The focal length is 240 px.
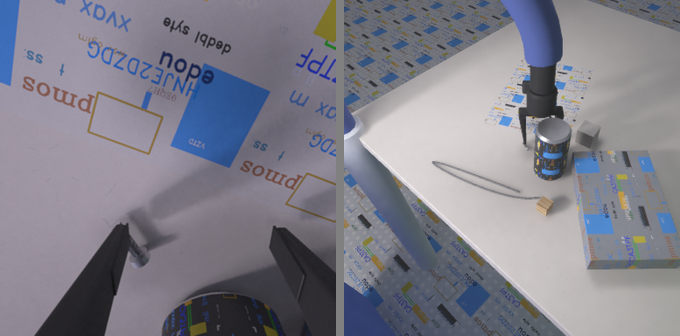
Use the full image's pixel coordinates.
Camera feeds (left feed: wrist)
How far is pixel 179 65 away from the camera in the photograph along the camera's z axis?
8.3cm

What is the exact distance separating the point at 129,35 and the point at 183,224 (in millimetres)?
79

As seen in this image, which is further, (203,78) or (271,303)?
(271,303)

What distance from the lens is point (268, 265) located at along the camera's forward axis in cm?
11.9

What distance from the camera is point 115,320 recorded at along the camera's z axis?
5.47 inches

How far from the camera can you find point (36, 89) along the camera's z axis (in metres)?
0.087

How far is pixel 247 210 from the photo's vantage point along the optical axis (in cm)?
10.6

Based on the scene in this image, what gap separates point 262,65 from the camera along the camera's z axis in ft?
0.270

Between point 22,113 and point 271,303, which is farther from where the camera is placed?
point 271,303

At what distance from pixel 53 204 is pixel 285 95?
0.345 feet

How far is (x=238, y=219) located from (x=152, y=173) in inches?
1.74

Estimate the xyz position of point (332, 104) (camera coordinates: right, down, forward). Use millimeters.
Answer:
(60, -23, 87)

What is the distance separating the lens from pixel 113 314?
137 millimetres

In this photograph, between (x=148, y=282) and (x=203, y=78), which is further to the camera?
(x=148, y=282)

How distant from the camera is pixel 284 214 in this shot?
107 millimetres

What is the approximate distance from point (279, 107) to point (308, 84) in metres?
0.012

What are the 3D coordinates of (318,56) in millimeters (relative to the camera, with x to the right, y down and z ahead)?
(51, -38, 81)
